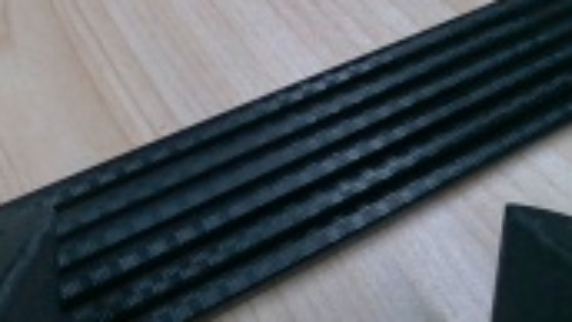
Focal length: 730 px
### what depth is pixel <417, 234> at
12.3cm

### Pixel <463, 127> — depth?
13.1cm

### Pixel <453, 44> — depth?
14.3cm

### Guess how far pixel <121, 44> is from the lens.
14.3cm

